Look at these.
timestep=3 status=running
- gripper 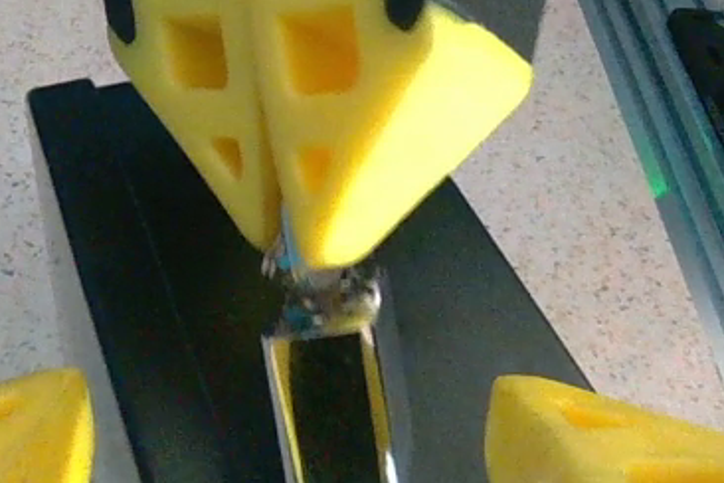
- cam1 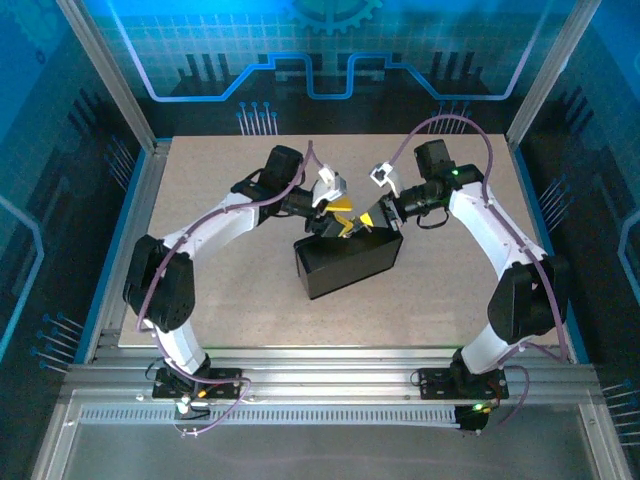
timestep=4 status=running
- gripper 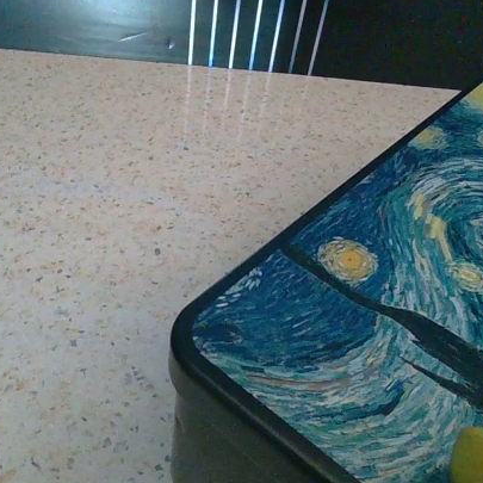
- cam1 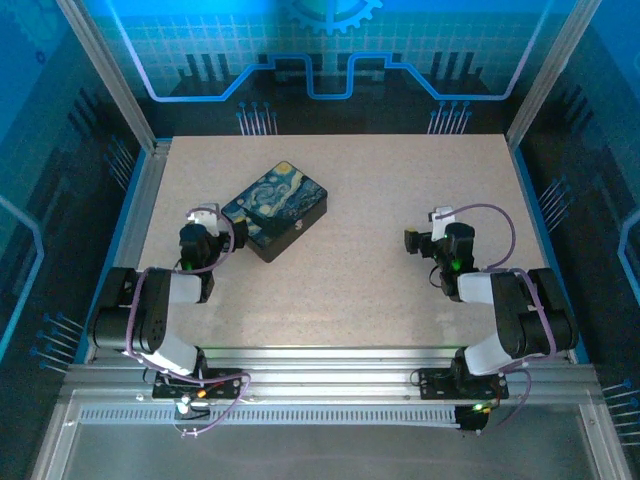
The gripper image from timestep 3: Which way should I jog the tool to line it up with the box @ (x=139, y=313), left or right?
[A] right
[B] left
[B]
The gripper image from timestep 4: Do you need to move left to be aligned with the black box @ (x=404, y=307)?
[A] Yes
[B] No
[B]
